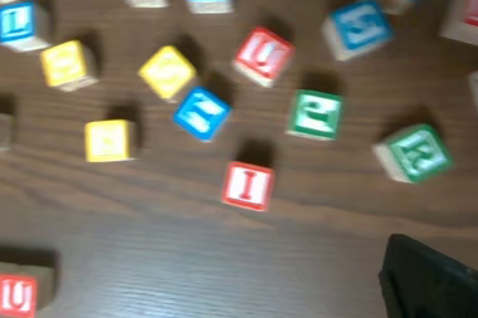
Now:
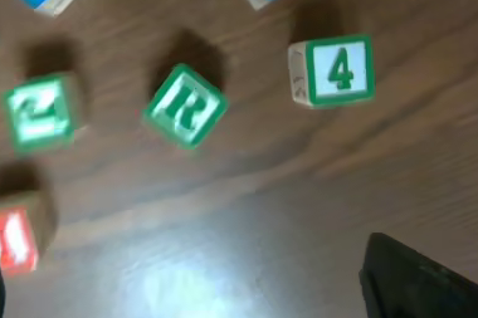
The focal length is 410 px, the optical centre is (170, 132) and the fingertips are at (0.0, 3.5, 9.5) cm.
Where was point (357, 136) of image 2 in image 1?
out of view
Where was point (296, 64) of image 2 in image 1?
out of view
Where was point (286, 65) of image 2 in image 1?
out of view
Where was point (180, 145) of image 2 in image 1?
[400, 175]
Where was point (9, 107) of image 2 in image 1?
[299, 100]
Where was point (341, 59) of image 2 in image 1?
out of view
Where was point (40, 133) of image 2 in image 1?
[312, 126]
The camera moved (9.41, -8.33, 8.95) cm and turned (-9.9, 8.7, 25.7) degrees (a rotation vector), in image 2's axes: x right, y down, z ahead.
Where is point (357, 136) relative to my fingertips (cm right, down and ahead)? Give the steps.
Match in image 1: out of view, so can't triangulate
Depth ≈ 21.7 cm
Right of the camera = (x - centre x) · depth / focal length = (357 - 170) · 21.7 / 410 = 9.9 cm
Down from the camera = (y - centre y) · depth / focal length = (136 - 132) · 21.7 / 410 = 0.2 cm
Offset = (right, down, depth) - fingertips = (9.9, 0.2, 21.7) - (0.0, 3.5, 9.5) = (9.9, -3.3, 12.2) cm
Would the fingertips close on that exact spot? no
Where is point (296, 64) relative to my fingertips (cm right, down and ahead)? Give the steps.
Match in image 1: out of view, so can't triangulate
Depth ≈ 20.0 cm
Right of the camera = (x - centre x) · depth / focal length = (296 - 170) · 20.0 / 410 = 6.1 cm
Down from the camera = (y - centre y) · depth / focal length = (64 - 132) · 20.0 / 410 = -3.3 cm
Offset = (right, down, depth) - fingertips = (6.1, -3.3, 20.0) - (0.0, 3.5, 9.5) = (6.1, -6.8, 10.5) cm
Would the fingertips close on that exact spot? no
